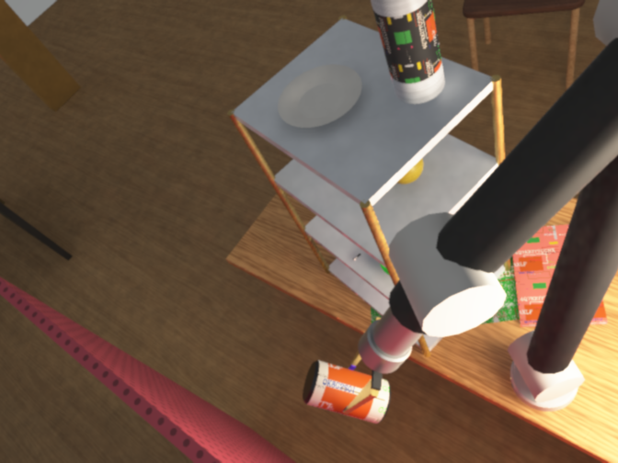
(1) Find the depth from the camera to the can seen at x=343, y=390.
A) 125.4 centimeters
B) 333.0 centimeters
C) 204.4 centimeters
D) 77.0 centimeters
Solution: D
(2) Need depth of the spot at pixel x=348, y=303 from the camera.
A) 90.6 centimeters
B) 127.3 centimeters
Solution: B
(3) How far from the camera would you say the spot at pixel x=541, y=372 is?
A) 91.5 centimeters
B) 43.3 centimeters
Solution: A
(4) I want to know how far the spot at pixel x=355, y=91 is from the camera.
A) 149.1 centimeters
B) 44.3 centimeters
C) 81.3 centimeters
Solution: C
